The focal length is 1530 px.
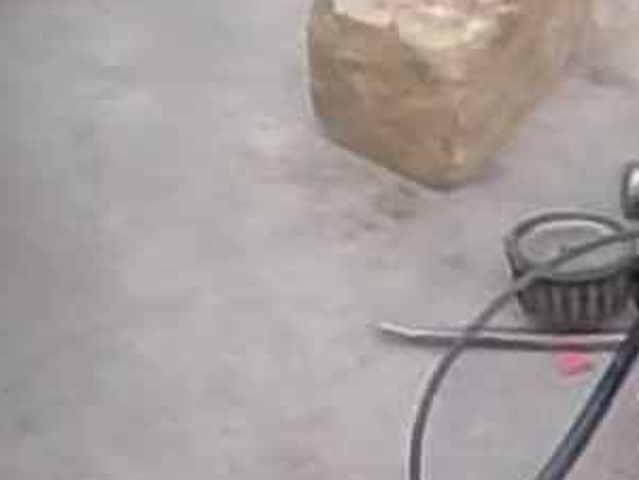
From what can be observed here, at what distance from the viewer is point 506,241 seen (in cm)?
85.5

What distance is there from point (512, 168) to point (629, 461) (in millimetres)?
223

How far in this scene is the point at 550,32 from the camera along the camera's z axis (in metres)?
0.92

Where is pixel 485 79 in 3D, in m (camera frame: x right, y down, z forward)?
(0.096, -0.094, 0.890)

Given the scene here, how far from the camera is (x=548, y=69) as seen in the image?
95.1 centimetres

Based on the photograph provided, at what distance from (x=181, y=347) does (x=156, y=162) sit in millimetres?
150

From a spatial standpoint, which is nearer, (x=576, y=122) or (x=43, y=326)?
(x=43, y=326)

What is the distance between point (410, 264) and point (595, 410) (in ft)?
0.56

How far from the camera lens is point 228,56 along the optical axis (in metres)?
1.01

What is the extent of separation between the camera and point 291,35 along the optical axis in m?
1.01

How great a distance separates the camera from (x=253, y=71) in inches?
39.51

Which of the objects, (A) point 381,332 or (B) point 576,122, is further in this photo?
(B) point 576,122

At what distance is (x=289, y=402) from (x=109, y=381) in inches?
3.68

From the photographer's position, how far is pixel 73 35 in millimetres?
1000

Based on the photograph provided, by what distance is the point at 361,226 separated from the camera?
2.983 ft

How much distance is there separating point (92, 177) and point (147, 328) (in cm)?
12.3

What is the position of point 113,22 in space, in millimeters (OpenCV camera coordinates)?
(-130, -140, 1012)

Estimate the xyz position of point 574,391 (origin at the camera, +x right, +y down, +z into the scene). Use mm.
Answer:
(138, 83, 826)

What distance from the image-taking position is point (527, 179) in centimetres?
93.5

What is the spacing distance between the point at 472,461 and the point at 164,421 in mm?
160
